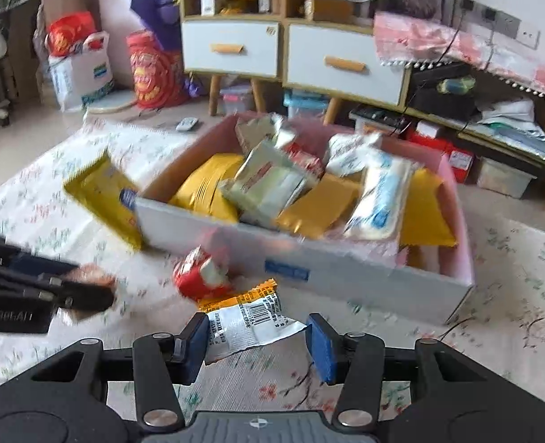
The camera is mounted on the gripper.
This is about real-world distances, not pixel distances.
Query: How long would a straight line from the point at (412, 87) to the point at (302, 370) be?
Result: 930 millimetres.
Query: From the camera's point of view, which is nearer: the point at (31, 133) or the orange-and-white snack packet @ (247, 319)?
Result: The orange-and-white snack packet @ (247, 319).
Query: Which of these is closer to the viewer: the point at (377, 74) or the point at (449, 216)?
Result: The point at (449, 216).
